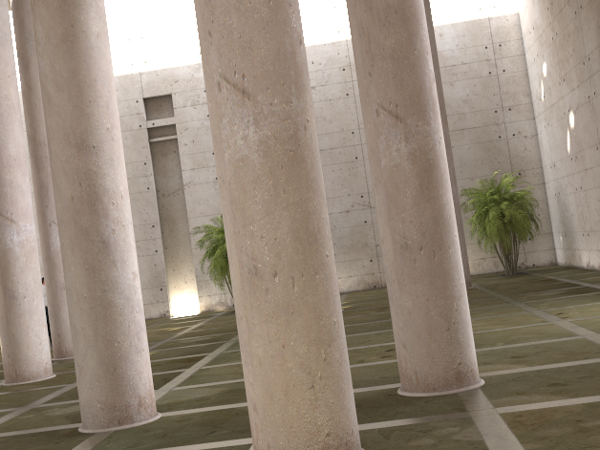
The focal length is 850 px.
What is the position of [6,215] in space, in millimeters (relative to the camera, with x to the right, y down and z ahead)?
(-5016, -165, 14466)

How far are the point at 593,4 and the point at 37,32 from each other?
14130 mm

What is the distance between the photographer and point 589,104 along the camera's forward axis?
20679mm

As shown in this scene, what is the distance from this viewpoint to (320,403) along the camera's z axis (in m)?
6.02

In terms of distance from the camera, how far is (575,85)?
21.7m

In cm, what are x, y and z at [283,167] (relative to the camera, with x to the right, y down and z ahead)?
(-12, -41, 607)

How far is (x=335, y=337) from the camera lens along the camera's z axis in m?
6.17

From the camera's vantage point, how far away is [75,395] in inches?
472

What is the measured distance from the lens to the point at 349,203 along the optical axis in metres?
27.6

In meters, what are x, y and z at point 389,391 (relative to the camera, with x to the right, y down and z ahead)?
(0.93, 1.73, 8.89)

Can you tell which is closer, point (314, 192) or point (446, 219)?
point (314, 192)

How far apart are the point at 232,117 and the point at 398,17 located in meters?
3.05

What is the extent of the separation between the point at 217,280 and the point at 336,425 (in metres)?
19.7

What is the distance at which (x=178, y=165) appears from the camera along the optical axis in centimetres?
2836

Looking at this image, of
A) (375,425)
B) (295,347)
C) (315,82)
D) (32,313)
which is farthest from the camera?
(315,82)

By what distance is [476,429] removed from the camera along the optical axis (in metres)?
6.69

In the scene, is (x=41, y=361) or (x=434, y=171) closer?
(x=434, y=171)

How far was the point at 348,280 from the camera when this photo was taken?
2760 centimetres

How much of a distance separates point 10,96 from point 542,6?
15687mm

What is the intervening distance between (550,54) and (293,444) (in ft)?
66.5

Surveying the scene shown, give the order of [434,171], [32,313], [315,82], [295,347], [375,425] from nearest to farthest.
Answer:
1. [295,347]
2. [375,425]
3. [434,171]
4. [32,313]
5. [315,82]

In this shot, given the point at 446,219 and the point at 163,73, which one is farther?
the point at 163,73

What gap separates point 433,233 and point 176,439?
3.15m
